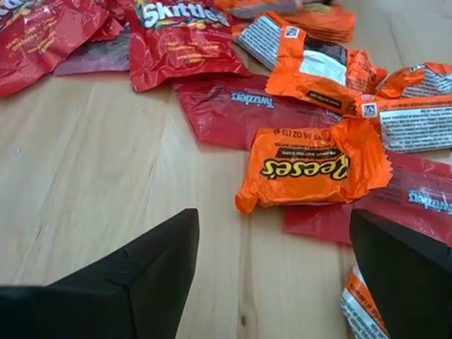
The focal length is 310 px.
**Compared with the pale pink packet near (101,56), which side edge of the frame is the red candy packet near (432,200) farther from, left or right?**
left

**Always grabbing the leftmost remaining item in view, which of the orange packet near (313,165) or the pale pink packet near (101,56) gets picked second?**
the orange packet

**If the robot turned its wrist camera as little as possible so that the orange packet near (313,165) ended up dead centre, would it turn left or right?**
right

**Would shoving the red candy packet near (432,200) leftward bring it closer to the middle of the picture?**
yes

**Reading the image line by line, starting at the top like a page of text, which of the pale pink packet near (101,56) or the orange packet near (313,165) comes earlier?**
the pale pink packet

